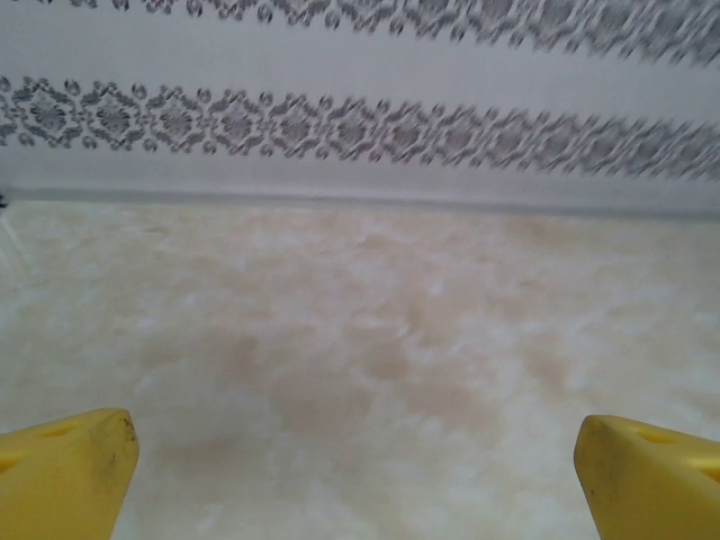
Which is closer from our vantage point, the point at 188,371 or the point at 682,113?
the point at 188,371

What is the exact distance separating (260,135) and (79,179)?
203 millimetres

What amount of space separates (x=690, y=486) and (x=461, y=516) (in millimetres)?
240

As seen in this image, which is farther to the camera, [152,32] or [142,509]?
[152,32]

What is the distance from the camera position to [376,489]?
0.279 metres

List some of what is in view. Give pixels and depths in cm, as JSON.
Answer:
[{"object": "grey-patterned white wall", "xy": [339, 124], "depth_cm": 46.6}]

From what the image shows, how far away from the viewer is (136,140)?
455mm

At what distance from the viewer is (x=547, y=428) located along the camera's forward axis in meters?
0.322

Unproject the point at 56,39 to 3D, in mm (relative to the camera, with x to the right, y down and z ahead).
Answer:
(-261, -206, 386)

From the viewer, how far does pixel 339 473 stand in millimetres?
284

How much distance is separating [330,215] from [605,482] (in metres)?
0.413

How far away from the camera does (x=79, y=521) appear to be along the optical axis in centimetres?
7.8

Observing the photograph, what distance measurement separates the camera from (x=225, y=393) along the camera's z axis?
12.40 inches

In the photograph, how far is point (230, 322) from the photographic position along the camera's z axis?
0.361 meters

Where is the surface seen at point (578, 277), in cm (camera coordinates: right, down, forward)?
(23.2, 0.4, 45.1)

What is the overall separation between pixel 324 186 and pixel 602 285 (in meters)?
0.313

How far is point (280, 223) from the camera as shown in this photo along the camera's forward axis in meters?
0.460

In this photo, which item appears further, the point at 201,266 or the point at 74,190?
the point at 74,190
